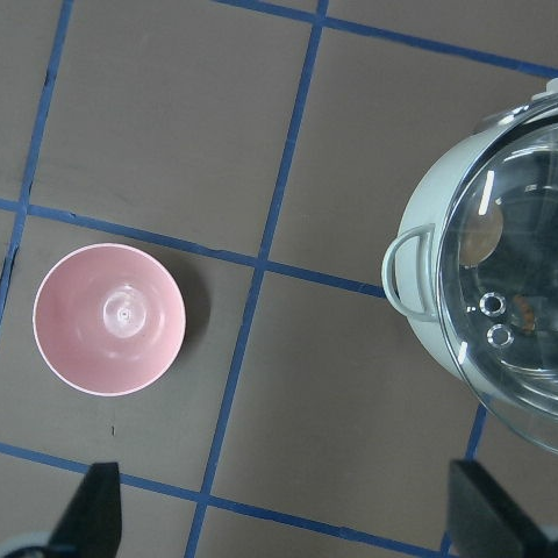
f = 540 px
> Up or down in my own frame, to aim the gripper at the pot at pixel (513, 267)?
Up.
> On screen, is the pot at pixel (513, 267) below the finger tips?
No.
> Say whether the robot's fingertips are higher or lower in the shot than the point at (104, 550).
Higher.
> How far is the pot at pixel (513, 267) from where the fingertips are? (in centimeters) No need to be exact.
37 centimeters.
